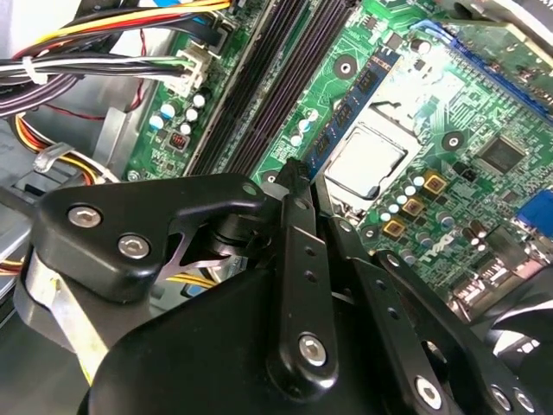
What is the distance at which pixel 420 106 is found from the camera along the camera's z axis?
7.24 inches

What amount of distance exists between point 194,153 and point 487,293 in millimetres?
219

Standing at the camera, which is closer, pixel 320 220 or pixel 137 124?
pixel 320 220

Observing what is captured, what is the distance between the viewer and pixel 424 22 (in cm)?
15.0

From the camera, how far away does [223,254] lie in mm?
114

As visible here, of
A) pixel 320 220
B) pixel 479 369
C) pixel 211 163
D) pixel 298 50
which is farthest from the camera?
pixel 211 163

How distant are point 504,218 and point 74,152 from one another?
0.866 feet

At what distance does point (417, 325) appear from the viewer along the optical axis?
0.351 ft

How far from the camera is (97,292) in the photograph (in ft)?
0.231

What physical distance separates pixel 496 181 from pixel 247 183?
6.58 inches

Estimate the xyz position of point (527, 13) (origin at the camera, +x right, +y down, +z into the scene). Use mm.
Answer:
(74, -56, 99)

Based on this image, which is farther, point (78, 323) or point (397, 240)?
point (397, 240)

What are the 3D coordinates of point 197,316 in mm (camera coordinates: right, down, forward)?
(-16, 22, 68)

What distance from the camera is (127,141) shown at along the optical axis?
0.209m

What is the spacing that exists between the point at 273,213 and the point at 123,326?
0.064 metres

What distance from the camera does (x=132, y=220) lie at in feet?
0.259

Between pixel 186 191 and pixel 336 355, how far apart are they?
0.060 m

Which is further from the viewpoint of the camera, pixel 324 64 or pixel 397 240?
pixel 397 240

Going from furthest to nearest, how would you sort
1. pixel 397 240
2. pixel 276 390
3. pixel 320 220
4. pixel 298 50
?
1. pixel 397 240
2. pixel 298 50
3. pixel 320 220
4. pixel 276 390

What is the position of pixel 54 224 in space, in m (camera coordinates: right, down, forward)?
(-0.045, 0.004, 0.068)

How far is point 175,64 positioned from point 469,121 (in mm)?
156

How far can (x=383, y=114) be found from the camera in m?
0.184

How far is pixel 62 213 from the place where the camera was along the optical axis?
0.071 metres
